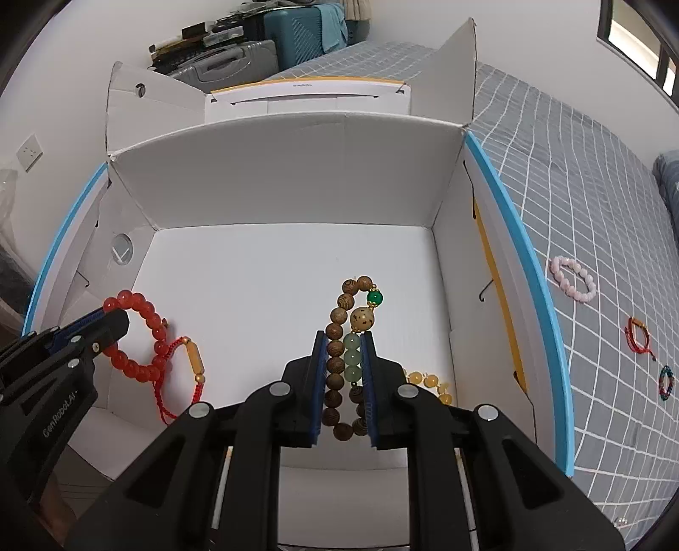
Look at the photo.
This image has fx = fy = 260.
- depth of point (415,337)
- 20.2 centimeters
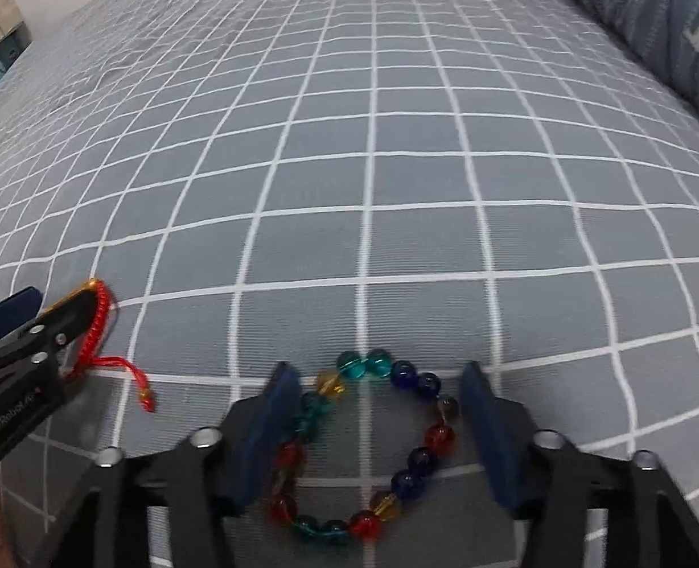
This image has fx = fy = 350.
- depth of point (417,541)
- 8.5 centimeters
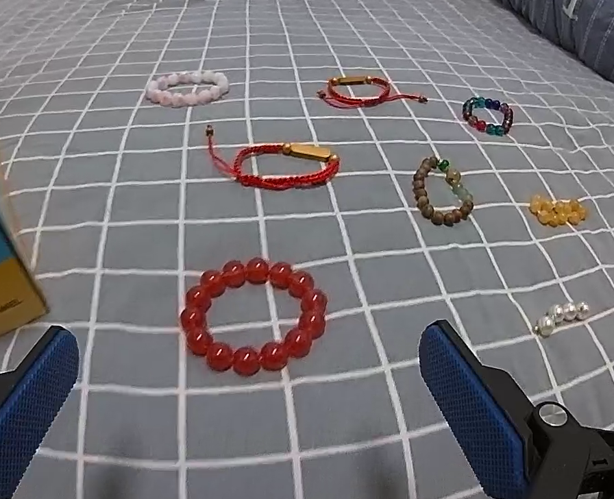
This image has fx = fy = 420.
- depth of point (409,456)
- 17.2 centimeters
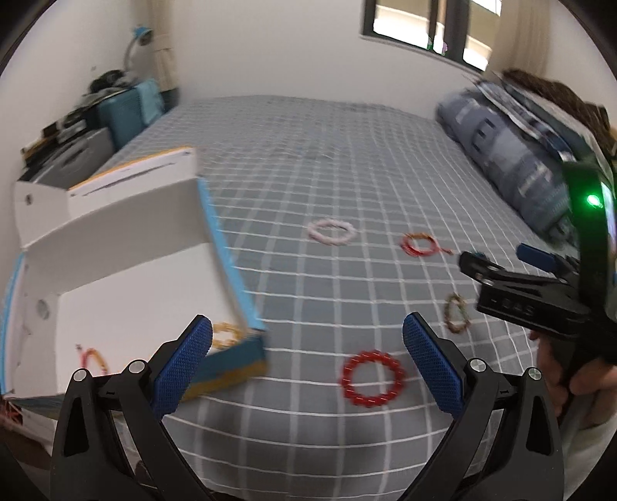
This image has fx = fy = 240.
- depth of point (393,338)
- 27.0 centimeters
